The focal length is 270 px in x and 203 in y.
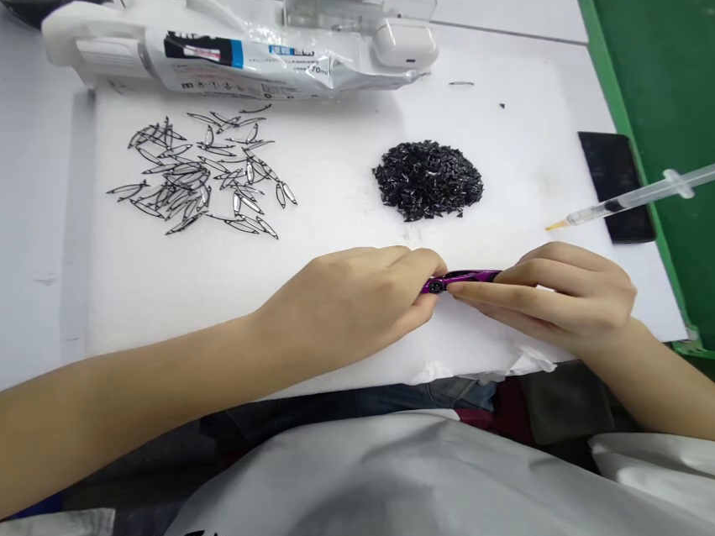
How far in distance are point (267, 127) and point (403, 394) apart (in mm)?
416

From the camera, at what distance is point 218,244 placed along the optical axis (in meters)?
0.176

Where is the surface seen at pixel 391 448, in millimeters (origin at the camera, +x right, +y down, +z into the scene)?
(32, 233, 252)

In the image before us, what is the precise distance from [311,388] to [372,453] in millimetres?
161

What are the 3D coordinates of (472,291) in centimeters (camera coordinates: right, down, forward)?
(6.6, 1.9, 15.7)

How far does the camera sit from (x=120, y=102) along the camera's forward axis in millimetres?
183

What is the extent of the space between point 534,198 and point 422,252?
17.6 centimetres

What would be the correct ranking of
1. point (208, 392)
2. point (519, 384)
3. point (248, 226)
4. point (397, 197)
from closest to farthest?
point (208, 392) < point (248, 226) < point (397, 197) < point (519, 384)

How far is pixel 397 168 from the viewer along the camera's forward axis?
0.213 meters

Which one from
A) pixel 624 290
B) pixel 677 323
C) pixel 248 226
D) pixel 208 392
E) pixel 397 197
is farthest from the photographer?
pixel 677 323

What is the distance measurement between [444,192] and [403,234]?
52mm

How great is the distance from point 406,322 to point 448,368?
0.083 metres

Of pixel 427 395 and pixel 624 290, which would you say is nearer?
pixel 624 290

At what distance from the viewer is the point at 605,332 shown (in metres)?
0.139

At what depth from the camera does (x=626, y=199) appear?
195mm

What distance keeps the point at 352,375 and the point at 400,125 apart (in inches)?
10.53

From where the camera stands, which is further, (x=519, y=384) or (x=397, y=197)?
(x=519, y=384)

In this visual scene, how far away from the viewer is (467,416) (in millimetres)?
337

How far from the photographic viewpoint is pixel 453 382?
324 millimetres

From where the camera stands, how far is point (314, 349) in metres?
0.116

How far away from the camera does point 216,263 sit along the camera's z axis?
0.174 metres

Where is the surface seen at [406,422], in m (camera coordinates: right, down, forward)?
(0.053, 0.224, 0.286)

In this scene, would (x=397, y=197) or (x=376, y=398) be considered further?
(x=376, y=398)
